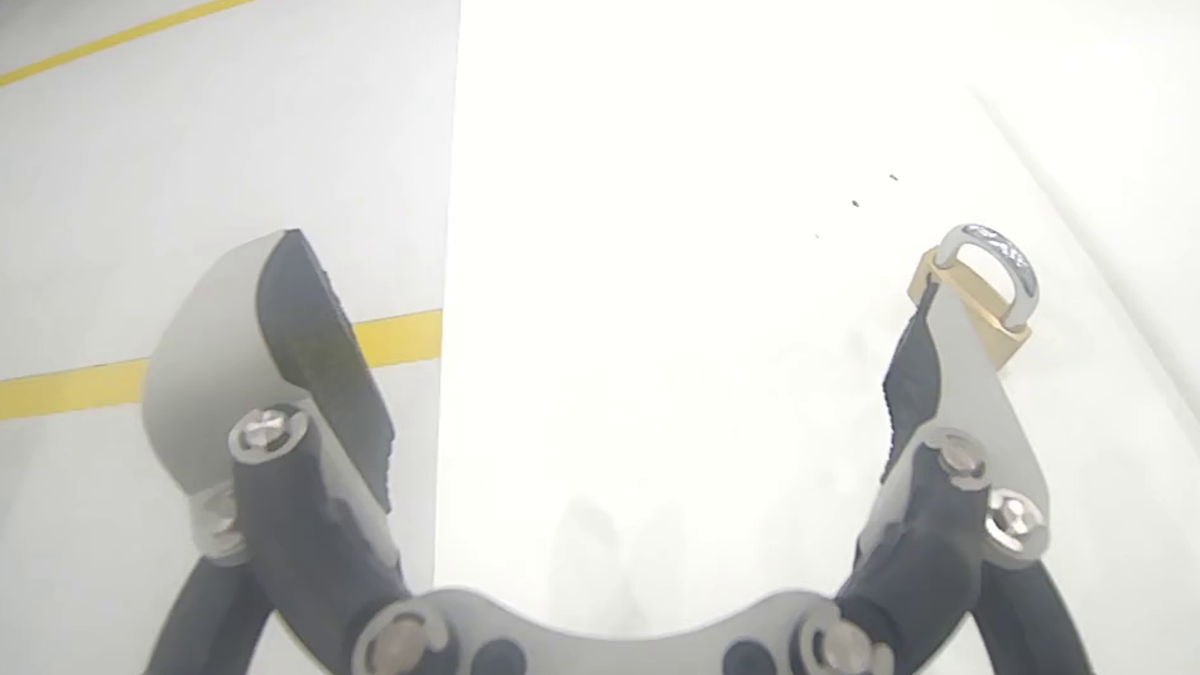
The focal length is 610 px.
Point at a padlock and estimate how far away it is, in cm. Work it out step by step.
Position in the image: (1002, 327)
Edge pixels: (934, 249), (1030, 326)
Apparent size = sqrt((1030 - 934)^2 + (326 - 249)^2) = 123 px
Real size: about 4.0 cm
Depth = focal length * real size / apparent size = 610 * 4.0 / 123 = 19.8 cm
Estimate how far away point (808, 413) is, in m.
0.236
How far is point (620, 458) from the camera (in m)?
0.244
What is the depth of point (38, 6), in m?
2.660
